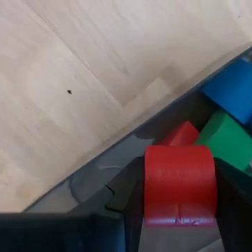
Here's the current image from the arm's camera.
**Question:** How distant is the red block @ <180, 183> from the gripper fingertips?
**Answer:** Close to 2.0 cm.

